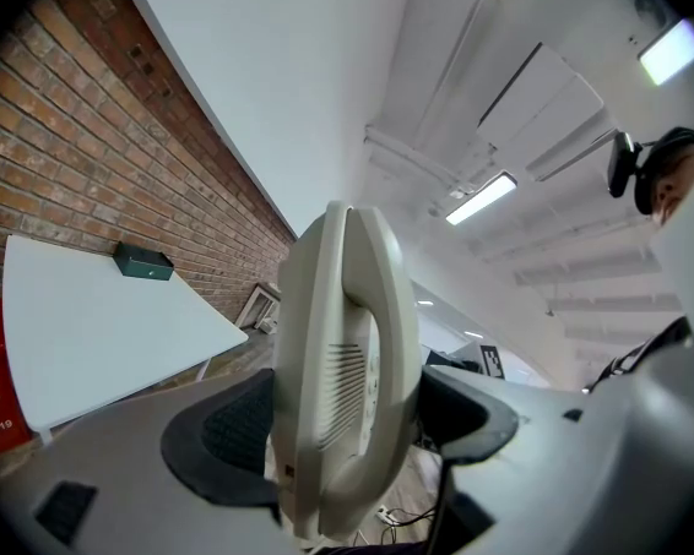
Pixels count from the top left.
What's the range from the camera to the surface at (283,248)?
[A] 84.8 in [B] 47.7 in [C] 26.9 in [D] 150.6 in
A
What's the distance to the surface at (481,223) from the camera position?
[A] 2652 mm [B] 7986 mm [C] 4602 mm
A
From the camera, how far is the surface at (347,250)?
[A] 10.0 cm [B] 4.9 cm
A
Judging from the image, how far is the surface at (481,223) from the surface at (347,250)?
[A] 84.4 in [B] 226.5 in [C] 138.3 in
C
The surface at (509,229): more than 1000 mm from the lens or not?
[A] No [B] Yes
B
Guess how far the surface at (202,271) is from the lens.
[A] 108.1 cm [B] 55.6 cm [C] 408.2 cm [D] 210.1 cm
A
